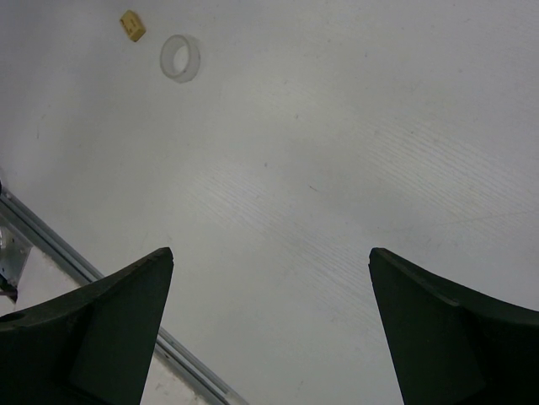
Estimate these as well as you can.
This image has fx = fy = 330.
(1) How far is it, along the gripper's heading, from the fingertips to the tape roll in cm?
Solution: 35.0 centimeters
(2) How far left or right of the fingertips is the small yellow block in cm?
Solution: left by 17.9 centimeters
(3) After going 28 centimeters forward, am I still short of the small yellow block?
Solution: yep
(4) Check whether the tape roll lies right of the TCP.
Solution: nope
